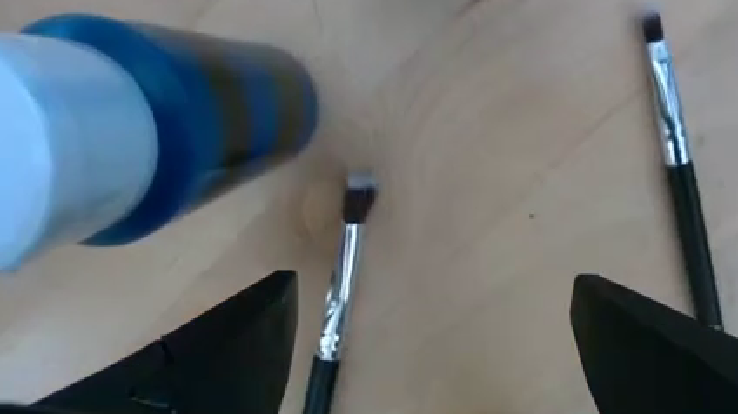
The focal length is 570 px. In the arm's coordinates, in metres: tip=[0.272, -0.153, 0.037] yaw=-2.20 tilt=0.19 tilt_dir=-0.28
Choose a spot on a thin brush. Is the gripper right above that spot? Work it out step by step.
Thin brush: pixel (359, 202)
Where the gripper would land: (429, 238)
Offset right in the image ~ -0.020 m
Offset up in the image ~ 0.010 m
Image right, in the arm's axes = (cos(yaw), sin(yaw)) = (cos(-2.20), sin(-2.20)) = (-0.589, -0.808)
Image up, in the arm's axes = (-sin(yaw), cos(yaw)) = (0.808, -0.589)
Move = offset right * image right + offset up * image up = -0.020 * (-0.589, -0.808) + 0.010 * (0.808, -0.589) = (0.020, 0.010) m
Target = tip + move = (0.272, -0.153) + (0.020, 0.010) = (0.292, -0.143) m
Length of the move = sqrt(0.020**2 + 0.010**2) = 0.022 m
Lined up (within 0.02 m)? 0.022 >= 0.02, so no
